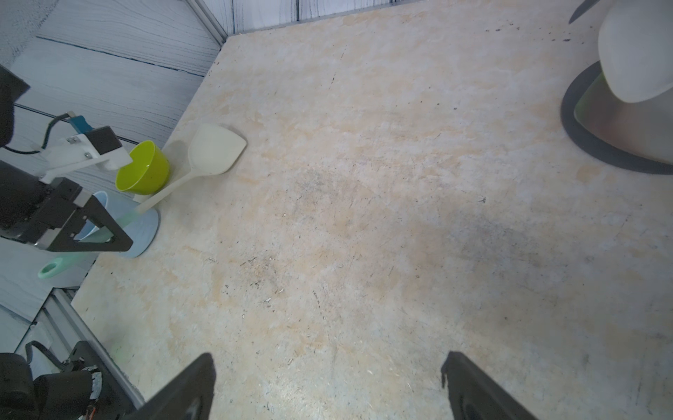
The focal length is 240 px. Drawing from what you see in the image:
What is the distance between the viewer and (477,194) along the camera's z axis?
0.821ft

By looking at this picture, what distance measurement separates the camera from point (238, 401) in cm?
27.8

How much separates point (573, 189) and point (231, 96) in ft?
1.927

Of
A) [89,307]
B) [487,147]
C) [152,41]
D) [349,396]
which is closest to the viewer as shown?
[349,396]

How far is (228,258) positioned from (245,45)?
19.78 inches

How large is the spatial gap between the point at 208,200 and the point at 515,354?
465mm

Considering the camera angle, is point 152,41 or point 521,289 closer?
point 521,289

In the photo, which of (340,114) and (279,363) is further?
(340,114)

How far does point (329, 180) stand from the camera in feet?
1.095

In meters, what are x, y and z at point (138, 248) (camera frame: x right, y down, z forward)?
(-0.359, 0.044, 0.437)

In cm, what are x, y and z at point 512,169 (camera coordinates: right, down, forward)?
(18.8, -5.3, 24.5)

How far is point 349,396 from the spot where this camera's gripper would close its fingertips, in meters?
0.179

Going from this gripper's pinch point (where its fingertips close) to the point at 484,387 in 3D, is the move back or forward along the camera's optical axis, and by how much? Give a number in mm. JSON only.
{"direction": "back", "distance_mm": 23}

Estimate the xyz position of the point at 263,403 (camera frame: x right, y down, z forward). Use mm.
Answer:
(-78, 190, 266)

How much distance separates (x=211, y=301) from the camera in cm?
34.5

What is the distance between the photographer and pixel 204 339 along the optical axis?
1.073 ft

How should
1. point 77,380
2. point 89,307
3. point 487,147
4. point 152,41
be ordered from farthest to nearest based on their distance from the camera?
point 152,41 → point 89,307 → point 77,380 → point 487,147

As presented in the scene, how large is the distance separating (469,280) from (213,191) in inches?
16.34

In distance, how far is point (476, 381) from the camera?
7.5cm

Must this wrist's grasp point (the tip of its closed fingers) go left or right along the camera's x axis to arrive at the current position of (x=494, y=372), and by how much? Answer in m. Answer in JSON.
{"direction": "right", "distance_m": 0.137}

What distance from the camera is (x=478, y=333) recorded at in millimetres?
211

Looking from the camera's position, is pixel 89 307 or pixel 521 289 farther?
pixel 89 307

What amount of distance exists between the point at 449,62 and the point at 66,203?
1.582 feet

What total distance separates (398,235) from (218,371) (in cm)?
27.8

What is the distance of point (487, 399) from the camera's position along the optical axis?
0.225ft

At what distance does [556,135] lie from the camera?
0.240m

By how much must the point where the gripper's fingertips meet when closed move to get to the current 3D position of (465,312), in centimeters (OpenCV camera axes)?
(12.4, 2.7, 12.5)
